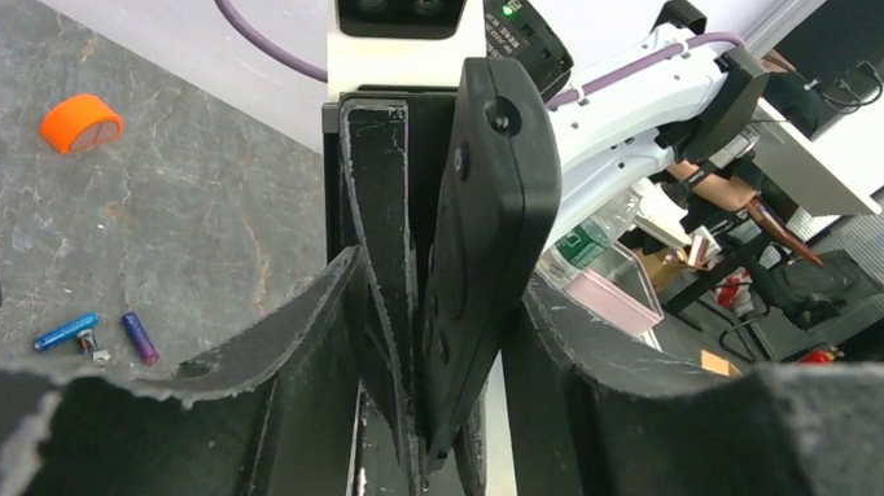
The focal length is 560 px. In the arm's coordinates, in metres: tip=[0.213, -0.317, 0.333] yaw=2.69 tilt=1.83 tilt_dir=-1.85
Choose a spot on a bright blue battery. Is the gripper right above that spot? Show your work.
Bright blue battery: at (64, 333)
Going straight down, the gripper lands: below the image
Offset right in the image ≈ -0.105 m
Offset up in the image ≈ 0.158 m
Image right, in the arm's axes = (cos(yaw), sin(yaw)) = (cos(2.69), sin(2.69)) = (-0.900, 0.436)
Image up, in the arm's axes = (-sin(yaw), cos(yaw)) = (-0.436, -0.900)
Move = offset right * image right + offset up * image up = -0.105 * (-0.900, 0.436) + 0.158 * (-0.436, -0.900) = (0.026, -0.188) m
New position = tip + move = (0.213, -0.317) + (0.026, -0.188) = (0.239, -0.505) m
Length of the move = sqrt(0.026^2 + (-0.188)^2) = 0.190 m
Lined up (within 0.02 m)? 0.190 >= 0.02, so no
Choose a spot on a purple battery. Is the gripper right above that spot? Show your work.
Purple battery: at (132, 326)
Going straight down, the gripper lands: below the image
Offset right in the image ≈ -0.068 m
Offset up in the image ≈ 0.186 m
Image right, in the arm's axes = (cos(yaw), sin(yaw)) = (cos(2.69), sin(2.69)) = (-0.900, 0.436)
Image up, in the arm's axes = (-sin(yaw), cos(yaw)) = (-0.436, -0.900)
Move = offset right * image right + offset up * image up = -0.068 * (-0.900, 0.436) + 0.186 * (-0.436, -0.900) = (-0.020, -0.197) m
New position = tip + move = (0.213, -0.317) + (-0.020, -0.197) = (0.193, -0.514) m
Length of the move = sqrt((-0.020)^2 + (-0.197)^2) = 0.198 m
Lined up (within 0.02 m)? 0.198 >= 0.02, so no
